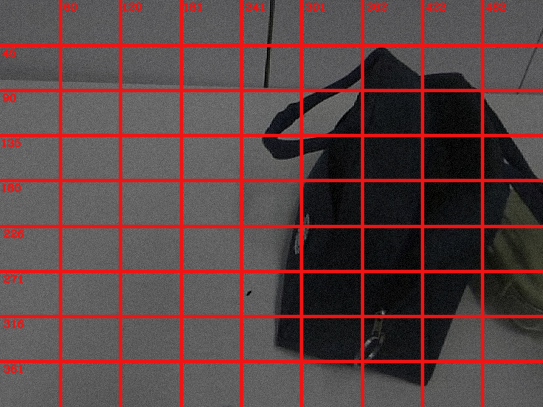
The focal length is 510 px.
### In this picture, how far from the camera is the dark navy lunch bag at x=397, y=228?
Approximately 0.317 metres

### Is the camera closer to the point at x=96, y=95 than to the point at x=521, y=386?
No

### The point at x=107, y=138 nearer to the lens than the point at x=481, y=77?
Yes

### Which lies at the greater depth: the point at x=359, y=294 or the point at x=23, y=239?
The point at x=23, y=239

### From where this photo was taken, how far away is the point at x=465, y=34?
Approximately 0.721 metres

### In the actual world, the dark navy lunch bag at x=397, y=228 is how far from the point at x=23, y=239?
Approximately 0.358 metres

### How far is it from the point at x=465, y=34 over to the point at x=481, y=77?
Approximately 0.086 metres

